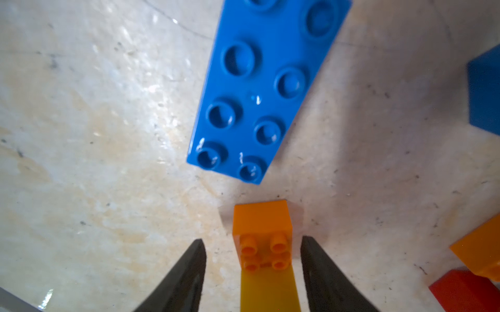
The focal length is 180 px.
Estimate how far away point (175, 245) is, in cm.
12.8
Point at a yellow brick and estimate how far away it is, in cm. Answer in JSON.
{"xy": [270, 289], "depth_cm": 9.5}
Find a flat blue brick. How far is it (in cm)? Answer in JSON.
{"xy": [260, 89], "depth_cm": 5.7}
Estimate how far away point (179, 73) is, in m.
0.072
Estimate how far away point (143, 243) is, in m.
0.126
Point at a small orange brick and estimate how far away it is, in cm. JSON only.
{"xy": [261, 226], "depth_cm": 9.3}
